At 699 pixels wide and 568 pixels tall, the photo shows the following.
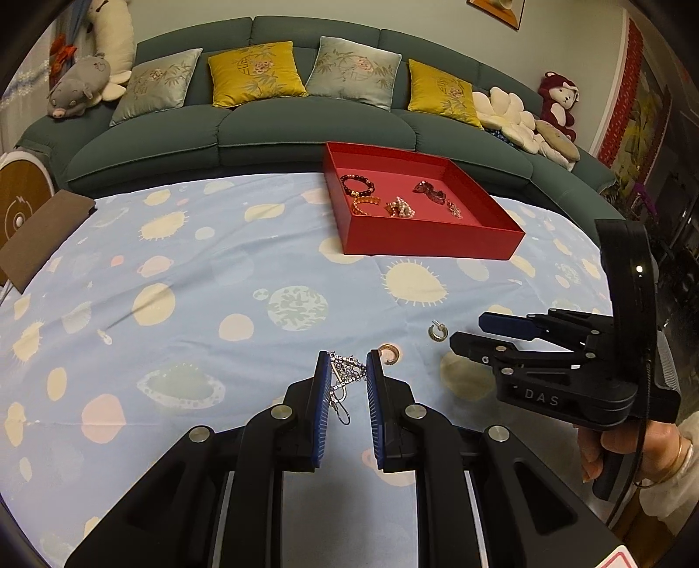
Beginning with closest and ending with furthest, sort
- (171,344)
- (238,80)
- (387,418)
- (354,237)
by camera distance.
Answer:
(387,418), (171,344), (354,237), (238,80)

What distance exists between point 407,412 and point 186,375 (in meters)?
0.168

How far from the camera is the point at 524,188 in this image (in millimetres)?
1080

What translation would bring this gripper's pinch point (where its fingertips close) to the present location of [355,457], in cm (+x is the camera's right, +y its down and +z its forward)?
(0.3, 7.1, 2.2)

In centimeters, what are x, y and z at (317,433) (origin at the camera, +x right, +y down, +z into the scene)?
(-1.0, 4.1, 7.2)

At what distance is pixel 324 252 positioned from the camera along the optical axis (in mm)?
279

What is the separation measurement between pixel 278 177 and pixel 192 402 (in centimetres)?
34.6

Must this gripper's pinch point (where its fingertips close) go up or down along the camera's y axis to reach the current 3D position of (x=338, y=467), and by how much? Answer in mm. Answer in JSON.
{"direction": "down", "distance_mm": 75}

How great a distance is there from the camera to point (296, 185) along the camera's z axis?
1.220 feet

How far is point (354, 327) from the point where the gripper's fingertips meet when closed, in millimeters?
93

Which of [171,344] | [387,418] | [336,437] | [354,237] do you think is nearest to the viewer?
[387,418]

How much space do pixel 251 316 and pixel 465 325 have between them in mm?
193

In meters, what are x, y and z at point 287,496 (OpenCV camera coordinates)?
(-0.039, 0.123, 0.128)

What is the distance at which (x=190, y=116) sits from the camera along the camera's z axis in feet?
2.321

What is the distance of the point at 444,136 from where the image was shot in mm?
906

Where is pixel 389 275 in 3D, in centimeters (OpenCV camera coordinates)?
(3.9, -1.9, 27.1)

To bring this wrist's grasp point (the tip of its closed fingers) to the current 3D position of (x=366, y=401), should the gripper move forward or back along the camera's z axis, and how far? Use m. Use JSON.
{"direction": "forward", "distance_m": 0.051}

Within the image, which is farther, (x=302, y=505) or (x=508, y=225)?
(x=508, y=225)

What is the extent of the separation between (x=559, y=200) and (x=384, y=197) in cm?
106.1

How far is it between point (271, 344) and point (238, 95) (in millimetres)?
1152

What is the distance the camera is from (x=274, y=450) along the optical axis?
0.062m

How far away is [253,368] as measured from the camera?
0.184 m

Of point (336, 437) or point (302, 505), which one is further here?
point (336, 437)

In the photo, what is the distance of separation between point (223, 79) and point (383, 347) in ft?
4.204

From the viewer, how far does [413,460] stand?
6.4 centimetres

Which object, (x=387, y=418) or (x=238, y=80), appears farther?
(x=238, y=80)

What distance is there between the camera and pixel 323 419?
3.16 inches
